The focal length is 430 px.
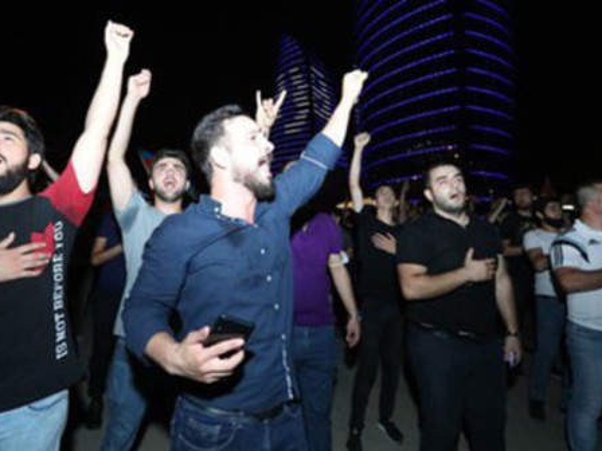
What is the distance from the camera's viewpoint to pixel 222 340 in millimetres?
1507

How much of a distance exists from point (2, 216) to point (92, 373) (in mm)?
3148

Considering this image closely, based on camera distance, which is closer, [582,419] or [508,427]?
[582,419]

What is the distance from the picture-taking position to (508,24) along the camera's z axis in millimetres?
73040

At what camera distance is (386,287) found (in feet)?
16.3

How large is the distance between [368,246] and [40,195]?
3.76m

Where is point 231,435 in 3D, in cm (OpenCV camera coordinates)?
(-31, 95, 192)

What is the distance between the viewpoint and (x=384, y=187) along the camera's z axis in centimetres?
576

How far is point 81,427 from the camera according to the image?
14.0 feet

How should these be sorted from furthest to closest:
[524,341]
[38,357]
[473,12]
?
[473,12]
[524,341]
[38,357]

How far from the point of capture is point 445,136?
248 ft

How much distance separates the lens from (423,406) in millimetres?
3366

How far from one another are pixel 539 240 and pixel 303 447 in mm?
5160

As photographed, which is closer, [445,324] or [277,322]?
[277,322]

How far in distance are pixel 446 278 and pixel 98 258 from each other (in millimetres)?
3587

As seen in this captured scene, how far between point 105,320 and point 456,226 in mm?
3566

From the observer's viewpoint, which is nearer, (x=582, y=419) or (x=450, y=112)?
(x=582, y=419)

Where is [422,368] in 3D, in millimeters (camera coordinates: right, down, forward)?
(927, 1103, 3429)

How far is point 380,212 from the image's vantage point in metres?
5.48

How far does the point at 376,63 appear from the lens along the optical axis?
77284 mm

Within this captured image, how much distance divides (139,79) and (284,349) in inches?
71.1

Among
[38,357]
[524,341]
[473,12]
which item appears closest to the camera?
[38,357]

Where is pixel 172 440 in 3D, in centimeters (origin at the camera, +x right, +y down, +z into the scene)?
(-63, 105, 205)
